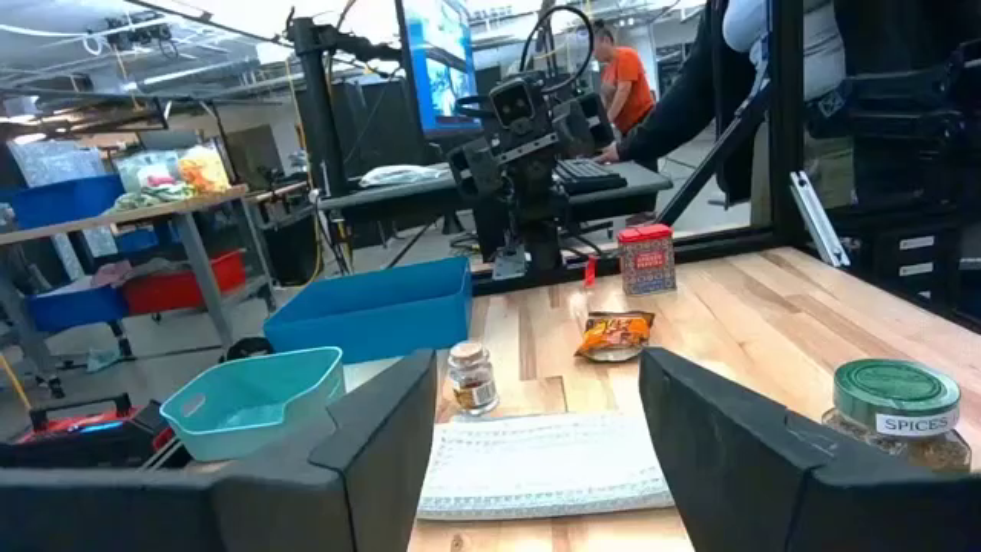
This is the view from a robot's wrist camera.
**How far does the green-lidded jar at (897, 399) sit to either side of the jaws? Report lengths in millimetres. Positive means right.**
164

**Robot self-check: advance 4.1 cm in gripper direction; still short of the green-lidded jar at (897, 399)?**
Yes.

